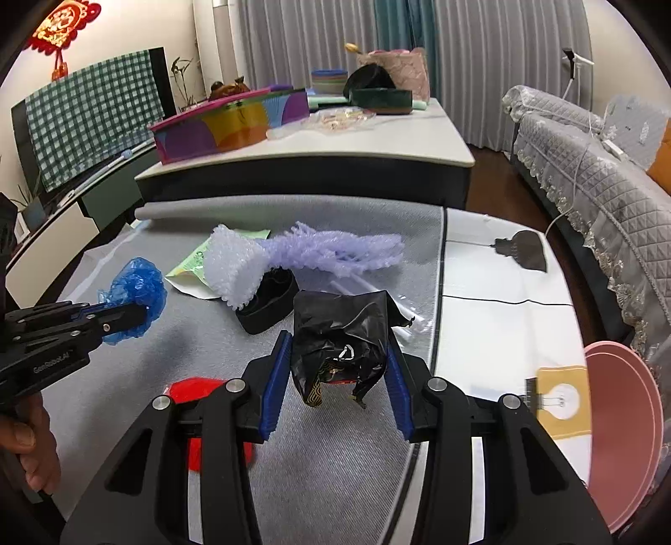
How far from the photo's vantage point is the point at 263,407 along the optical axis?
0.228 feet

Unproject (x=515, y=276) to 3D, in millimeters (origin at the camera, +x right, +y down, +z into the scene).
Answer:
(177, 1, 209)

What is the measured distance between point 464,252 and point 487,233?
0.035 meters

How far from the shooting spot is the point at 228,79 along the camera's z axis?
1.387 metres

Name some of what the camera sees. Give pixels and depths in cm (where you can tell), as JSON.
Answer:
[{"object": "pink bin", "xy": [621, 428]}, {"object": "black wrapper", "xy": [340, 331], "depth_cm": 10.8}]

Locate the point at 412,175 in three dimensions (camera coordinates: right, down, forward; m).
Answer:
(0.080, -0.103, 0.245)

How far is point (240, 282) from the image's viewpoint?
18.5cm

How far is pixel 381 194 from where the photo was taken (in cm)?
26.9

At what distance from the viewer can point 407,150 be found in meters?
0.246

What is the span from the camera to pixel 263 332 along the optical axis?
0.213 metres

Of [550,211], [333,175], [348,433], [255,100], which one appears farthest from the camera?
[550,211]

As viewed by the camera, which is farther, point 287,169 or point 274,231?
point 274,231

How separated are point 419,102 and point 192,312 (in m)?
0.684

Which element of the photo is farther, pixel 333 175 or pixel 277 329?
pixel 333 175

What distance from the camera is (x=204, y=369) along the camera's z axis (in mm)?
188

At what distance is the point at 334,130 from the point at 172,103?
1612 mm

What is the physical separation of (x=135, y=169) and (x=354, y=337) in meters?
1.512

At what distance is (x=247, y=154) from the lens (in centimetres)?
29.8
